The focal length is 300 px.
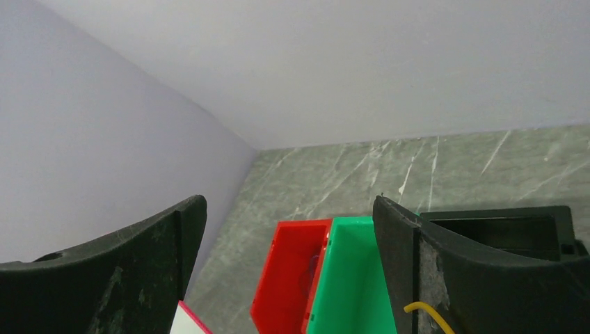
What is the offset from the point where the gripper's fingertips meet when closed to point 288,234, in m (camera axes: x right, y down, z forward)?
(-0.013, 0.090, 0.329)

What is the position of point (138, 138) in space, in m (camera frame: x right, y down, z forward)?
(-0.384, -0.065, 0.711)

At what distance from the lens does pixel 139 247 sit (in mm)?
87

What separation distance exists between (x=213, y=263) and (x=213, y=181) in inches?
8.48

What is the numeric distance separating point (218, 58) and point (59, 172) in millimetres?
418

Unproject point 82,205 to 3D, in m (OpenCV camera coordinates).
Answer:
(-0.470, 0.086, 0.644)

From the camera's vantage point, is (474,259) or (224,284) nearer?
(474,259)

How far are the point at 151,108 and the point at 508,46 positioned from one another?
0.715m

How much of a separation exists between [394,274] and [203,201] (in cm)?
9.2

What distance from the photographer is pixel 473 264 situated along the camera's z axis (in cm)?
6.3

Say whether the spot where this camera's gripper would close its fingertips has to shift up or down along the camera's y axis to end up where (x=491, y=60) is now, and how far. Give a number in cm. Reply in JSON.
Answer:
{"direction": "up", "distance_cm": 12.5}

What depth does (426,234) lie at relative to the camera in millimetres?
91

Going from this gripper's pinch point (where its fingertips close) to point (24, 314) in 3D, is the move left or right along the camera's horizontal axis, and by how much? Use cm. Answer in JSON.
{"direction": "left", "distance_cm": 4.4}

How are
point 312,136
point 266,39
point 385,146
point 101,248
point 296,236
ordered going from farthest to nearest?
point 312,136, point 385,146, point 296,236, point 266,39, point 101,248

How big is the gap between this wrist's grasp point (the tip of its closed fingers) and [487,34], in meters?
0.264

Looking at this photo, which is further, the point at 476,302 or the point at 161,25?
the point at 161,25

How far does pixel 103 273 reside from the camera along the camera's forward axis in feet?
0.234

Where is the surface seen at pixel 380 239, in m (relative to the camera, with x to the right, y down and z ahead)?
(0.036, 0.033, 0.134)

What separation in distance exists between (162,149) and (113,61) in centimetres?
22.3

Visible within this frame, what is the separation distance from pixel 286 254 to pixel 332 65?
29.1 centimetres

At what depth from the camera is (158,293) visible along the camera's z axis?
99 millimetres

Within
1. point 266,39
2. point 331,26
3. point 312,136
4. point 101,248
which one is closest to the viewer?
point 101,248

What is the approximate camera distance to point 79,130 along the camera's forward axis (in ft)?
2.103

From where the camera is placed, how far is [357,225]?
1.213ft

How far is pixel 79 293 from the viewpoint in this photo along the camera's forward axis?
6.4cm

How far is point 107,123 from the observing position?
673mm
